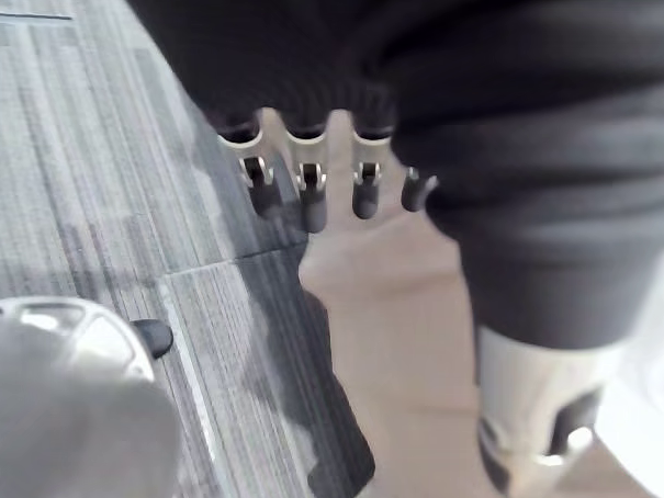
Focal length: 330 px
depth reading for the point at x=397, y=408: 39.7 centimeters
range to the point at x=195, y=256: 60.6 centimeters
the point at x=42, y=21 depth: 58.0 centimeters
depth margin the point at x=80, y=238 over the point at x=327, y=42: 46.3 centimeters
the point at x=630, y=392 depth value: 18.4 centimeters
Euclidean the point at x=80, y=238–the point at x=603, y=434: 65.9 centimeters
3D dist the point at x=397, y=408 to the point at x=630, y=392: 25.7 centimeters
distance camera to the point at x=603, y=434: 19.4 centimeters
